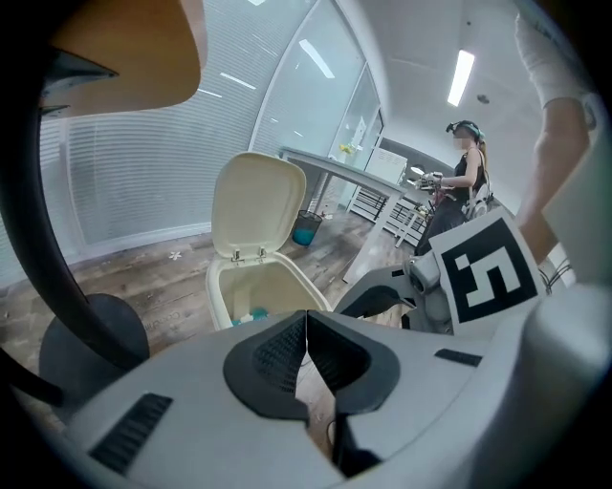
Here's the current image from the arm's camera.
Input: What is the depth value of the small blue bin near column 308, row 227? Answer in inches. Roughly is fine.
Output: 51in, roughly.
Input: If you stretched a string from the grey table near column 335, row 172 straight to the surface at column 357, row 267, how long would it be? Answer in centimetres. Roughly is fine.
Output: Approximately 70cm.
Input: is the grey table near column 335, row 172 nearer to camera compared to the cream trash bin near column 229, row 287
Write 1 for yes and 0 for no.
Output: 0
